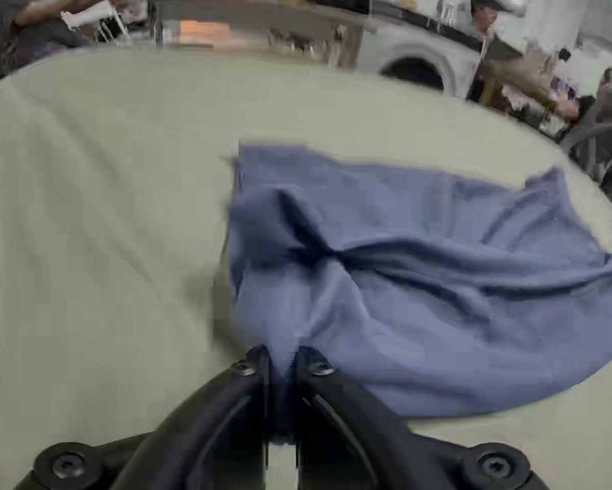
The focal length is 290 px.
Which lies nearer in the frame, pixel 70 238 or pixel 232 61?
pixel 70 238

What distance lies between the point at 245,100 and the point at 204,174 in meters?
0.234

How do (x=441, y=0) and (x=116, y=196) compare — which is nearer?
(x=116, y=196)

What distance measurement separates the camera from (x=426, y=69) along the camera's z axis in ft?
3.631

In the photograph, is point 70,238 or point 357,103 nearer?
point 70,238

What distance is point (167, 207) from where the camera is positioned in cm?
22.0

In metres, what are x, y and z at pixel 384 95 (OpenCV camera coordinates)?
(0.201, -0.363, 0.639)

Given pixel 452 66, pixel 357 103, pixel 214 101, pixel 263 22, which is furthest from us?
pixel 452 66

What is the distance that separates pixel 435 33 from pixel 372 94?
77.1cm

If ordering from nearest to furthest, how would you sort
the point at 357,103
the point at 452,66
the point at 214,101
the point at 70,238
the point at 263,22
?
the point at 70,238
the point at 214,101
the point at 357,103
the point at 263,22
the point at 452,66

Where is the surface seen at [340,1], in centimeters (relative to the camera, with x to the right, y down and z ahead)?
(15.7, -92.6, 84.5)

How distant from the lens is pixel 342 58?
1.102 m

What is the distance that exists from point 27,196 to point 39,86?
462 millimetres

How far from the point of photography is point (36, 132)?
0.254 m

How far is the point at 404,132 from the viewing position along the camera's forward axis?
0.466m

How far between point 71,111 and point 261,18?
33.33 inches

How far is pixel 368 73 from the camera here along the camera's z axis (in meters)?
1.128

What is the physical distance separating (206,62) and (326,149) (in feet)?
1.659

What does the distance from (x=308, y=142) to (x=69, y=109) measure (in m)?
0.378

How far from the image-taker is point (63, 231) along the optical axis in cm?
17.6

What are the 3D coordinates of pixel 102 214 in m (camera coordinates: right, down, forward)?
(-0.166, -0.023, 0.197)

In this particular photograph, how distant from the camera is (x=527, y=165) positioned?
0.553 meters

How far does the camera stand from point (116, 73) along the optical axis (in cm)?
46.3
